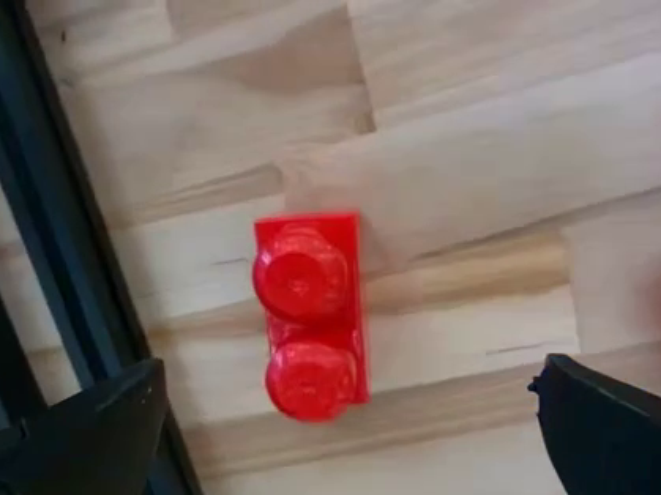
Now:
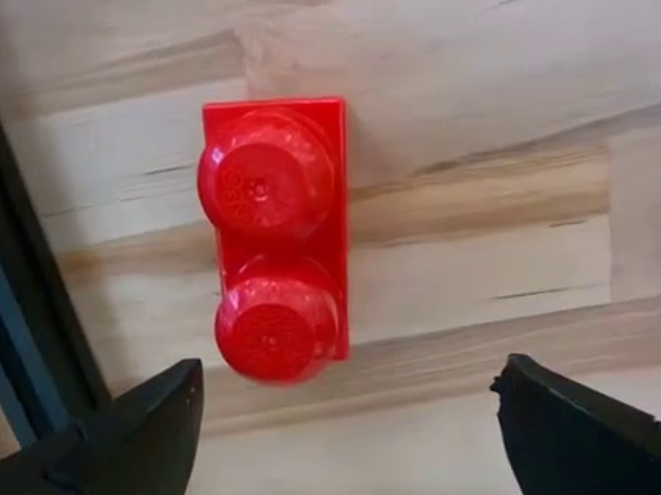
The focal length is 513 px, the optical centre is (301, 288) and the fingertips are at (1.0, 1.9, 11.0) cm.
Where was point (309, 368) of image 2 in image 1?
[336, 410]
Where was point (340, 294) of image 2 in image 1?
[358, 353]
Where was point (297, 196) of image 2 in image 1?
[322, 286]
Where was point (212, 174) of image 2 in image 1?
[262, 271]
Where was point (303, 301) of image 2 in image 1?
[330, 360]
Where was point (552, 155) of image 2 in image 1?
[519, 242]
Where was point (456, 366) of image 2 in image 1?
[460, 408]
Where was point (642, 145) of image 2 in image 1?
[590, 233]
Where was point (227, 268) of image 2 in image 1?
[274, 337]
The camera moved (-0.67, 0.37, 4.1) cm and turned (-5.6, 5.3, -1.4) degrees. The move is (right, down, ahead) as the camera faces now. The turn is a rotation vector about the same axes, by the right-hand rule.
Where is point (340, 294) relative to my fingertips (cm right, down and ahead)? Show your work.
In image 1: (358, 353)
Lens distortion: small
Without the rotation = (358, 353) rotated by (5.6, -5.3, 1.4) degrees = (309, 303)
Disparity in x = 309 − 340 = -31 px
Pixels from centre = 309 − 301 = 8 px
Depth = (focal length × move right − pixels from centre × move ahead) ÷ disparity = (513 × (-0.67) − 8 × 4.1) ÷ (-31) = (-343.71 − 32.8) ÷ (-31) = -376.51 ÷ (-31) = 12.1 cm
Right of the camera = (x − centre x) × depth ÷ focal length = (340 − 301) × 12.1 ÷ 513 = 0.9 cm
Down from the camera = (y − centre y) × depth ÷ focal length = (294 − 288) × 12.1 ÷ 513 = 0.1 cm
Offset = (right, down, depth) − fingertips = (0.9, 0.1, 12.1) − (1.0, 1.9, 11.0) = (-0.1, -1.8, 1.1) cm
Is that point where the fingertips would close? no
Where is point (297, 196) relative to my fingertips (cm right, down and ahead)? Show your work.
In image 1: (322, 286)
Lens distortion: small
Without the rotation = (322, 286) rotated by (5.6, -5.3, 1.4) degrees = (275, 236)
Disparity in y = 236 − 196 = 40 px
Pixels from centre = 236 − 288 = -52 px
Depth = (focal length × move down − pixels from centre × move ahead) ÷ disparity = (513 × 0.37 − (-52) × 4.1) ÷ 40 = (189.81 − (-213.2)) ÷ 40 = 403.01 ÷ 40 = 10.1 cm
Right of the camera = (x − centre x) × depth ÷ focal length = (297 − 301) × 10.1 ÷ 513 = -0.1 cm
Down from the camera = (y − centre y) × depth ÷ focal length = (196 − 288) × 10.1 ÷ 513 = -1.8 cm
Offset = (right, down, depth) − fingertips = (-0.1, -1.8, 10.1) − (1.0, 1.9, 11.0) = (-1.1, -3.7, -0.9) cm
Is that point where the fingertips would close? no
